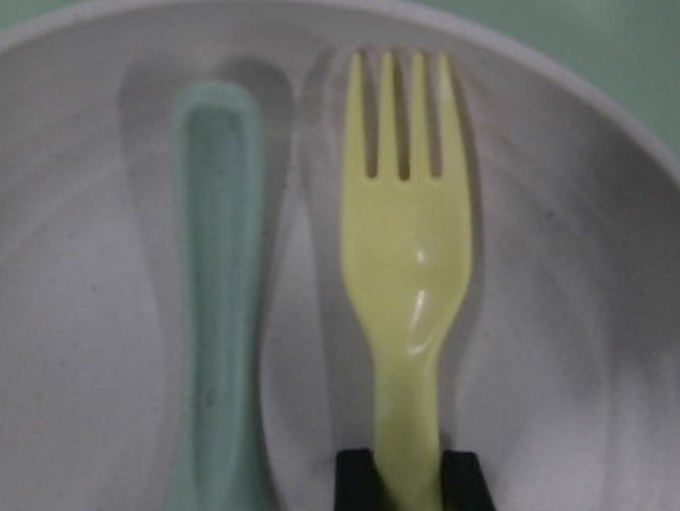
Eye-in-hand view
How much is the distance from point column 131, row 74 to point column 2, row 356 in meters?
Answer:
0.068 m.
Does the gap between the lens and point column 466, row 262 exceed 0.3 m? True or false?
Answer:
False.
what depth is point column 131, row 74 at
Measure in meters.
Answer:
0.127 m.
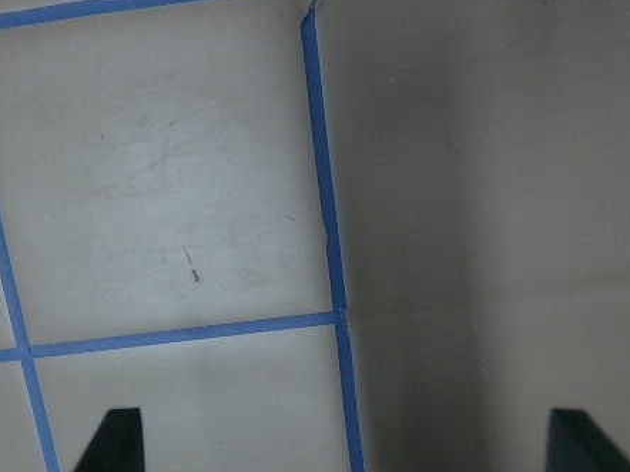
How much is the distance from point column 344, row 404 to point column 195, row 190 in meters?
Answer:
0.199 m.
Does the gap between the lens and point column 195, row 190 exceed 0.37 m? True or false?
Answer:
True.
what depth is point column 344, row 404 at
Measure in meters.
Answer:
0.518 m.
